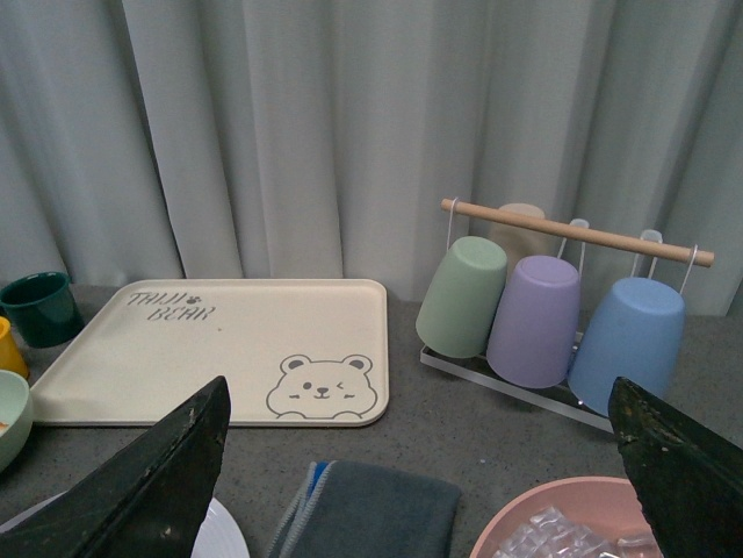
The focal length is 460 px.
the plate at (221, 539) ahead of fingertips along the tool axis (millimeters):
121
the cup rack at (558, 400) ahead of fingertips along the tool axis (millimeters):
274
the plate at (221, 539) lateral offset relative to the gripper (millimeters; positive means right):
-119
side shift to align with the cup rack at (558, 400) (millimeters; count right as positive):
183
the plate at (221, 539) offset above or below gripper aim (wrist camera) (millimeters; positive means up):
-261
